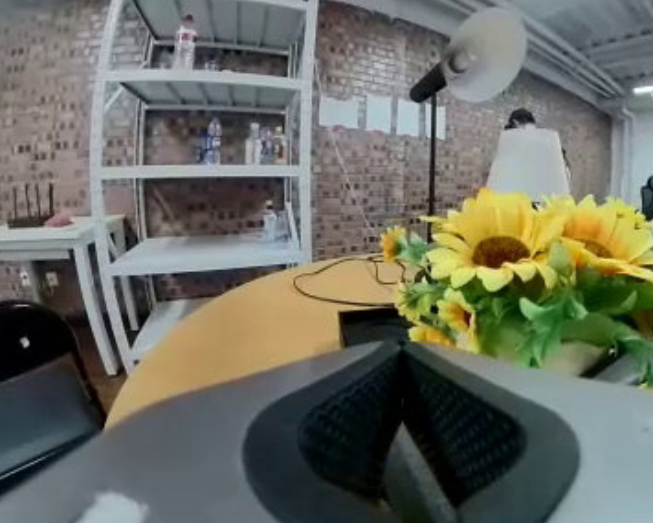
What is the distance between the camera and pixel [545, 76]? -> 85.5 in
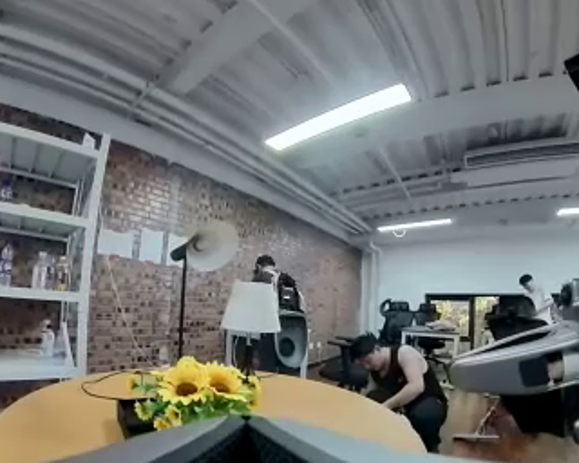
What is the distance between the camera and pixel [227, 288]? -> 111.4 in
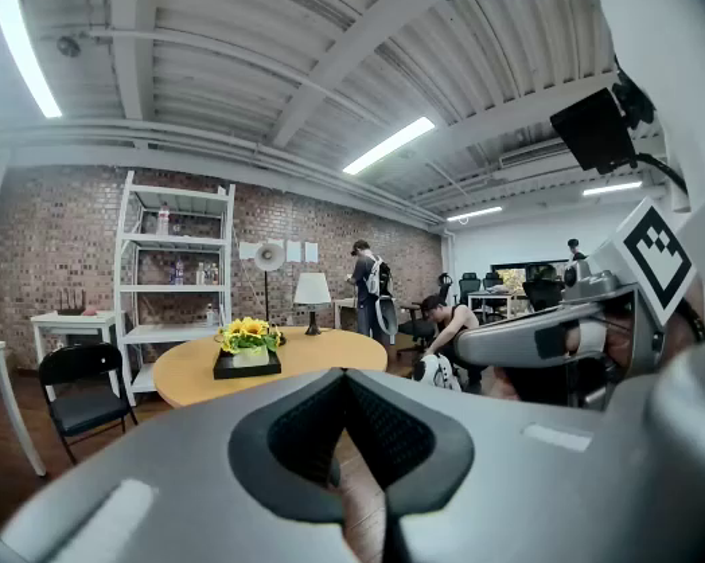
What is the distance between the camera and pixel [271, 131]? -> 79.6 in
